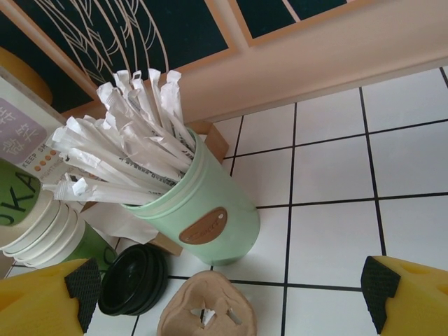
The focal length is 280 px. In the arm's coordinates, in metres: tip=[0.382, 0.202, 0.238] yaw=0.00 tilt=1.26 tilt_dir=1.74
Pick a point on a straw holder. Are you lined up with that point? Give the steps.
Straw holder: pixel (203, 209)
Spot straight below the gripper: below the picture
Gap right in the picture ≈ -0.083 m
Gap up in the picture ≈ 0.122 m
Picture right, in the arm's axes = (cos(yaw), sin(yaw)) = (cos(0.00), sin(0.00)) = (1.000, 0.000)
Picture up, in the arm's axes = (-sin(yaw), cos(yaw)) = (0.000, 1.000)
Move = gap right × picture right + gap up × picture up = -0.083 × (1.000, 0.000) + 0.122 × (0.000, 1.000) = (-0.083, 0.122) m
Goal = tip + move = (0.382, 0.202) + (-0.083, 0.122) = (0.299, 0.324) m
Length of the move = √((-0.083)² + 0.122²) = 0.148 m
Lined up (within 0.02 m)? 0.148 ≥ 0.02, so no
